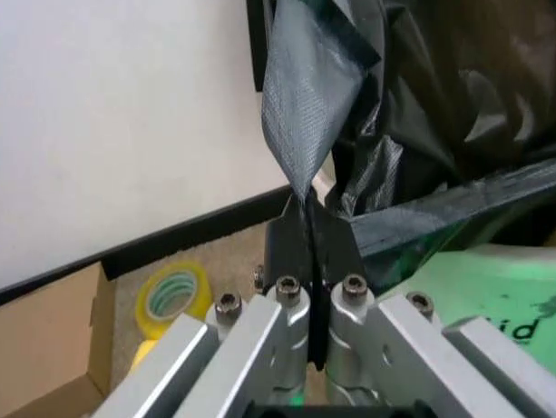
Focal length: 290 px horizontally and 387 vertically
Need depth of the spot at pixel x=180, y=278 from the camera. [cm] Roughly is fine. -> I'd say 53 centimeters.
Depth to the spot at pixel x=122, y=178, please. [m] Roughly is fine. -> It's 0.54 meters away.
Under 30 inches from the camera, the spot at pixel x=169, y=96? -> yes
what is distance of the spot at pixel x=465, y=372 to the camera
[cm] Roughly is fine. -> The camera is 6 centimeters from the spot at pixel x=465, y=372.
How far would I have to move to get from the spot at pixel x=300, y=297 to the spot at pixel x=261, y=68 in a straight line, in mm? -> My estimate is 427 millimeters.
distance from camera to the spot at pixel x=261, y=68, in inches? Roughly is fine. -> Roughly 19 inches.
